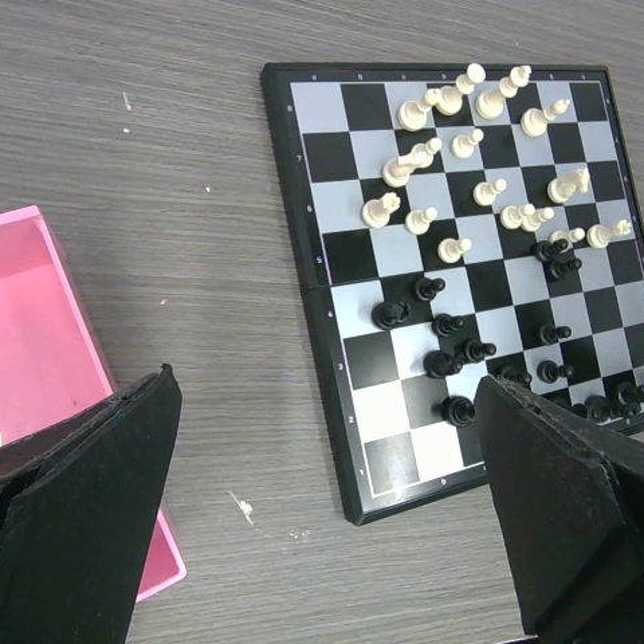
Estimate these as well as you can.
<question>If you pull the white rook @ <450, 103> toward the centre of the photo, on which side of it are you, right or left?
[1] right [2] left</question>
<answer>2</answer>
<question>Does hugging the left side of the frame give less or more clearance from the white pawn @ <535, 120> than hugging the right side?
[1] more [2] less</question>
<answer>1</answer>
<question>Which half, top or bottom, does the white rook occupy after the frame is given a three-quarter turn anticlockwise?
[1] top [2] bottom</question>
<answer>2</answer>
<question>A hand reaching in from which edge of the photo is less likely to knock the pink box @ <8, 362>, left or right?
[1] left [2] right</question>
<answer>2</answer>
